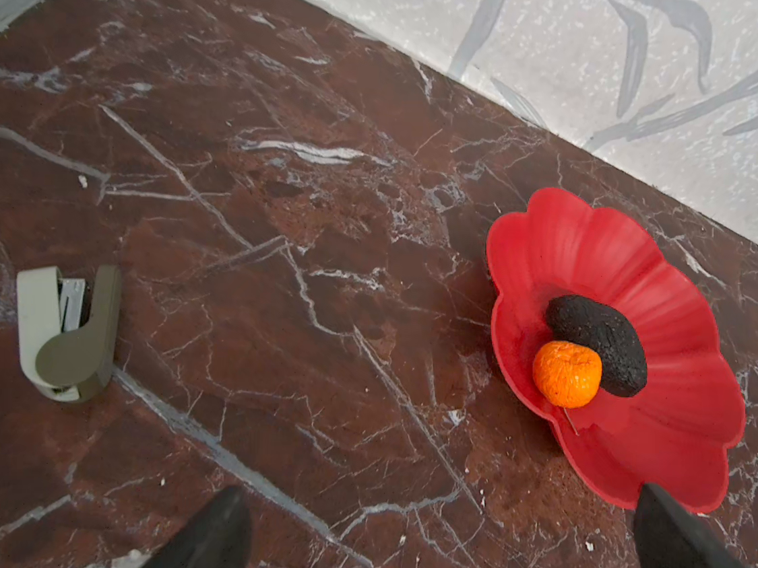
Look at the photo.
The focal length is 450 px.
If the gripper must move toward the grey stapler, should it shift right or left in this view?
left

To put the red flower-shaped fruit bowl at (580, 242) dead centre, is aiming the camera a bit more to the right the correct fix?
yes

